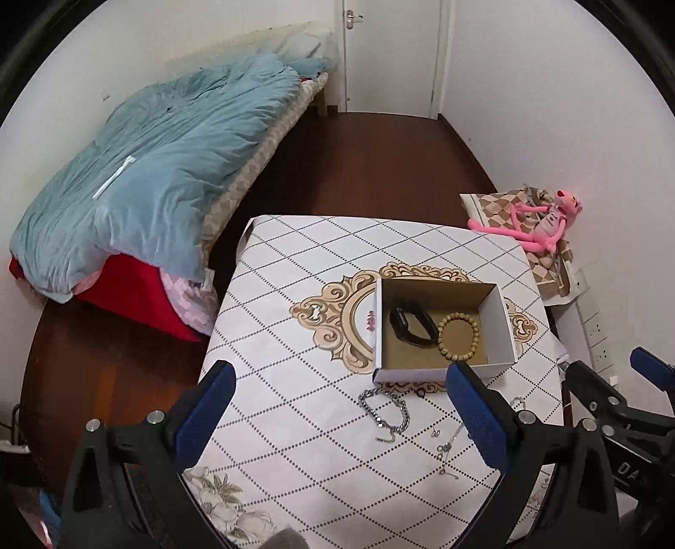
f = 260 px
the point at x=316, y=435 depth estimate: 11 in
farther item, the point at x=311, y=381 vs the point at x=481, y=243: the point at x=481, y=243
the point at x=292, y=363 compared to the point at x=433, y=93, nearer: the point at x=292, y=363
sensor-to-point at x=171, y=179 distance: 15 in
depth of the point at x=417, y=71: 63 in
